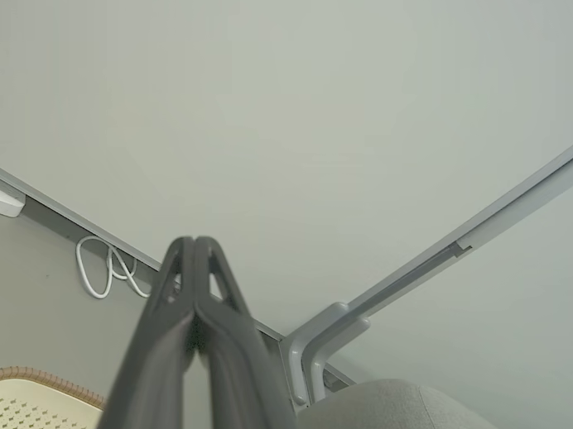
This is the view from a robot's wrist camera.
Q1. Depth estimate for the spot at column 111, row 152, please. Report lengths in centimeters.
A1. 64.5 cm

Q2. what is distance of the spot at column 78, row 148 to the camera
Report lengths in centimeters.
A2. 62.9 cm

Q3. I'm trying to tell which is farther from the camera, the spot at column 326, row 68 or the spot at column 555, row 403.
A3. The spot at column 555, row 403

Q4. The spot at column 474, row 425 is how far from the camera in centimeters?
A4. 64.8 cm

Q5. Tell me the distance from the viewpoint to the spot at column 341, row 130. Report lengths in centimeters.
A5. 69.7 cm

Q6. Estimate the distance between the camera and the spot at column 54, row 40. Report lengths in centimeters.
A6. 53.6 cm

Q7. Judging from the image, how far is the spot at column 78, row 148 from the spot at column 326, row 68 in centimeters?
A7. 41.9 cm

